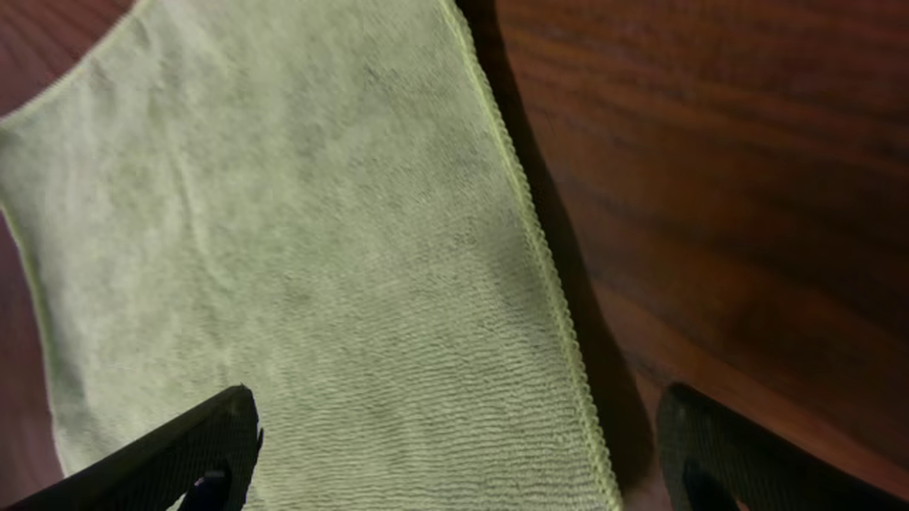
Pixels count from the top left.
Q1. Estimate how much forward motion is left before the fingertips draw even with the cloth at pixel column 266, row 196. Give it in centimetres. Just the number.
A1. 10.5

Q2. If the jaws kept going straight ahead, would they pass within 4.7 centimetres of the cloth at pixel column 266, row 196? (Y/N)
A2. N.

